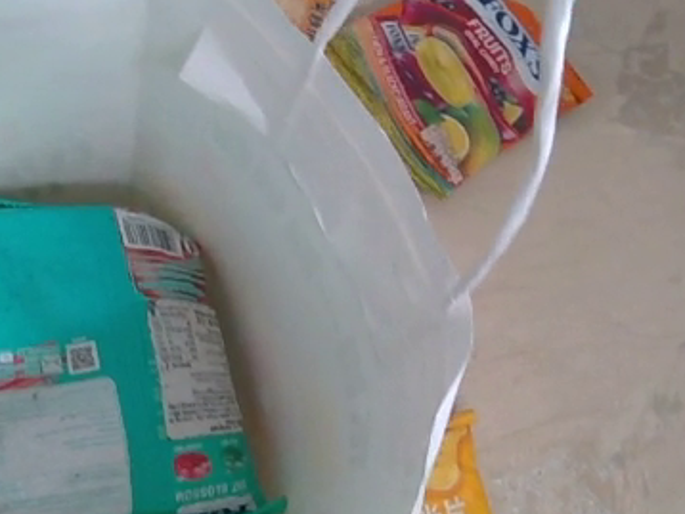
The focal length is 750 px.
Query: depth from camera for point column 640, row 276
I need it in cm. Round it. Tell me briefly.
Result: Looks like 56 centimeters.
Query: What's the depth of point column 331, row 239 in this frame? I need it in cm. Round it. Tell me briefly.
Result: Maybe 24 centimeters.
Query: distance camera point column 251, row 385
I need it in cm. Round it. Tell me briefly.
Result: Looks like 34 centimeters.
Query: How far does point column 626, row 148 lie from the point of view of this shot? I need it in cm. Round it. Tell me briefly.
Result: It's about 59 centimeters away.
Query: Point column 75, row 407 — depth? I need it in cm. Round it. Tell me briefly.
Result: 27 centimeters, roughly.
